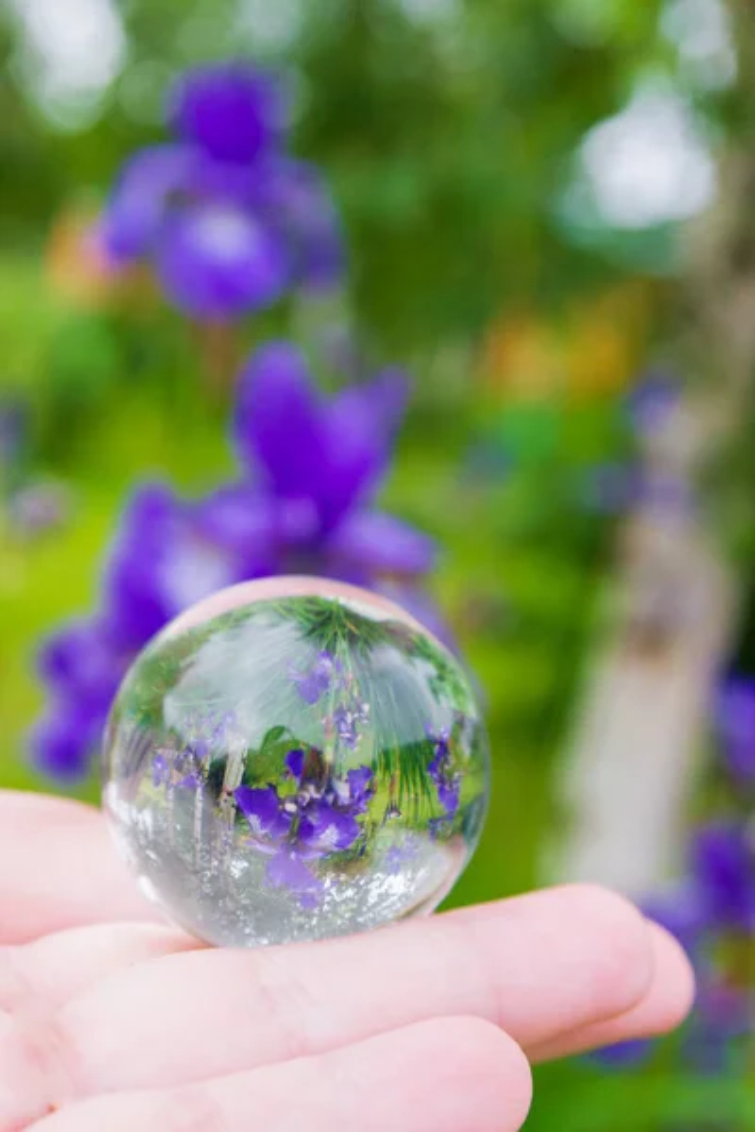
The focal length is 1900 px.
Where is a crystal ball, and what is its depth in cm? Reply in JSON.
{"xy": [293, 765], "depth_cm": 24.2}
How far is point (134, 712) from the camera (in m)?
0.254
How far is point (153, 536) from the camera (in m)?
0.316
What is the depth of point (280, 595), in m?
0.260
